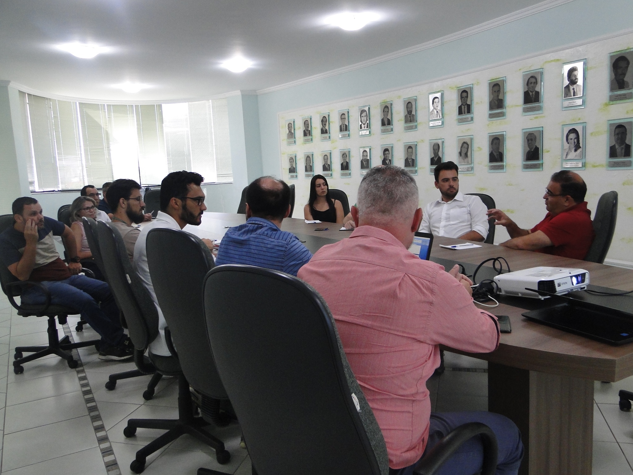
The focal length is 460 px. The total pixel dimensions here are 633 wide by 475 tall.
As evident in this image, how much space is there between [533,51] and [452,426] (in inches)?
187

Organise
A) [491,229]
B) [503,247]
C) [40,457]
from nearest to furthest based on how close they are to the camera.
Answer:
[40,457] < [503,247] < [491,229]

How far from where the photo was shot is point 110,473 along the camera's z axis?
2.05 metres

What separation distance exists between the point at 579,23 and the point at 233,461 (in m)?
4.85

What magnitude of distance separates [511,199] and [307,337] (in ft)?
16.5

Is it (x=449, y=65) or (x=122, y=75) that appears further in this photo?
(x=122, y=75)

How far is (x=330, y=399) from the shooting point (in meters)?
0.84

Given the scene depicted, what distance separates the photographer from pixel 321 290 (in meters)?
1.10

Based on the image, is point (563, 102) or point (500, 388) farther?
point (563, 102)

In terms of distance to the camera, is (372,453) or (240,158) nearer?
(372,453)

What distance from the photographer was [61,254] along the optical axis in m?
7.79

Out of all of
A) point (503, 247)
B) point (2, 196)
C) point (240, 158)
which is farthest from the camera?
point (240, 158)

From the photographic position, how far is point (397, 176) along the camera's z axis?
1313 mm

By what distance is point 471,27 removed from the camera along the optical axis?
539 centimetres

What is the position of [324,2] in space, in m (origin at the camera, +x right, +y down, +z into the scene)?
(0.08, -2.35, 4.62)

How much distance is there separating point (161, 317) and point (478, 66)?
15.8ft

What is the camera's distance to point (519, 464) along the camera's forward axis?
134 cm

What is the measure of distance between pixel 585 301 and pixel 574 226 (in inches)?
46.2

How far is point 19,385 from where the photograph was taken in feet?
10.1

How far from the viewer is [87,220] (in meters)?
2.76

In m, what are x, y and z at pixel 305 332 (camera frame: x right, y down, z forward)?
(-0.02, 0.17, 0.82)

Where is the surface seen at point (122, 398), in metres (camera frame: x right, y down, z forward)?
(-1.17, 0.97, 2.78)

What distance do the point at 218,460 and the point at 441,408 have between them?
1.19m
